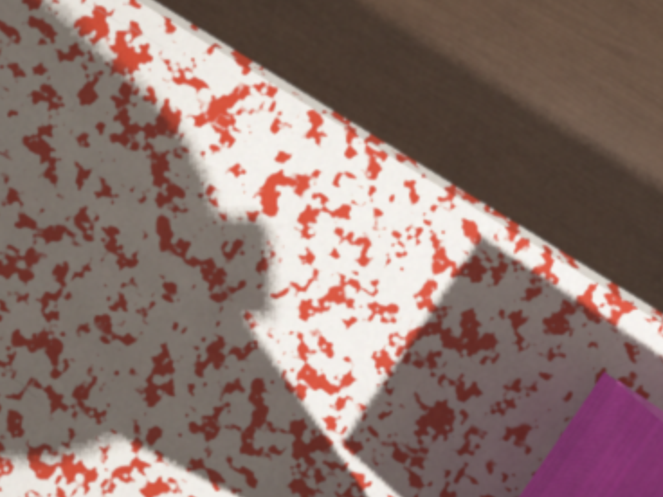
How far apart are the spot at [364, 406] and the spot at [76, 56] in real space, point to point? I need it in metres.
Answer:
0.099 metres
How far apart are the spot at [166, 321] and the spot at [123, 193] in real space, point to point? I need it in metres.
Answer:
0.030 metres
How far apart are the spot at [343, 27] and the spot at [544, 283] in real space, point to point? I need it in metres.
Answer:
0.862 metres
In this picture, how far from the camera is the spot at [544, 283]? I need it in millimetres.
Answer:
152 millimetres
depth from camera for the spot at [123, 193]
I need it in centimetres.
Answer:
15.9 centimetres
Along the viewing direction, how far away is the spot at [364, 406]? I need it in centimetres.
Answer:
15.8 centimetres
